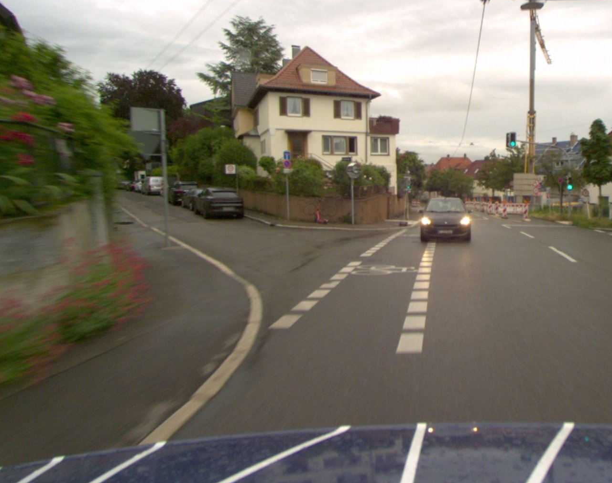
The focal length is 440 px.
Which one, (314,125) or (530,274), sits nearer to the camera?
(530,274)

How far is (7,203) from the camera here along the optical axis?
5665 mm

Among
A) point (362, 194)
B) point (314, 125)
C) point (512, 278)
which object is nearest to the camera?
point (512, 278)

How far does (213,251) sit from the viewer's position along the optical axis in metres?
13.9

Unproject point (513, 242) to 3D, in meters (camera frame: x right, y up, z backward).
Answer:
(6.55, -0.09, -12.64)

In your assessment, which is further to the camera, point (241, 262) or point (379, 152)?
point (379, 152)

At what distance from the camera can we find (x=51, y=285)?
5.58 metres

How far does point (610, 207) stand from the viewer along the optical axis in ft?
95.1

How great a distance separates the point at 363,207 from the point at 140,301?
16.5m

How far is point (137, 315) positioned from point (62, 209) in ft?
6.42

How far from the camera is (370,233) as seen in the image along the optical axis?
62.3ft

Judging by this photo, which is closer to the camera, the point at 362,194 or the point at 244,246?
the point at 244,246

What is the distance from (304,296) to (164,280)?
3.12 metres

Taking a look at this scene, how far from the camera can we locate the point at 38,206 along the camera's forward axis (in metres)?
6.05

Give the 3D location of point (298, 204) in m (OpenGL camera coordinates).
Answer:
(-0.12, 1.95, -23.50)

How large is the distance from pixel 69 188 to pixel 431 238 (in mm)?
9330

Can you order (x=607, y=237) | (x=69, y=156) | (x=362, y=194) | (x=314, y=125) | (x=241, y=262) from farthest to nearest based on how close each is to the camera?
(x=314, y=125), (x=362, y=194), (x=607, y=237), (x=241, y=262), (x=69, y=156)

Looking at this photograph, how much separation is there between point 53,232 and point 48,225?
0.37 meters

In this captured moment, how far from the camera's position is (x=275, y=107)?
32.7 metres

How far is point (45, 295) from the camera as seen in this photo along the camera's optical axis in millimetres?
5528

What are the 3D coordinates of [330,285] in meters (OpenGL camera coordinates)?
(0.54, -0.80, -8.21)

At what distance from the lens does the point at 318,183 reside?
27894mm

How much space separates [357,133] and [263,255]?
23.8 m
